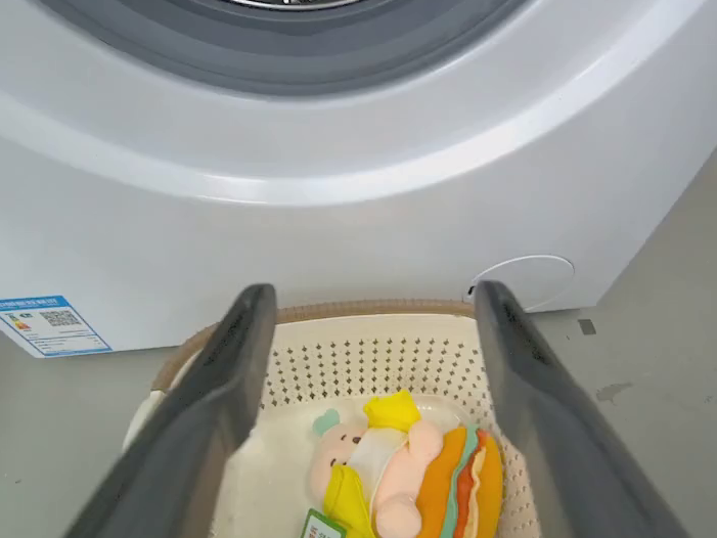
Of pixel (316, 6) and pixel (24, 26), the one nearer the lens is pixel (24, 26).
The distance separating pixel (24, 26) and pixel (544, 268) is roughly 43.6 centimetres.
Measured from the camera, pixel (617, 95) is 31.4 centimetres away.
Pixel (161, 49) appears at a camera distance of 29.1 centimetres.
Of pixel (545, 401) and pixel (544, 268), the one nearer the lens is pixel (545, 401).
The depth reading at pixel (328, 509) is 41.5 centimetres.
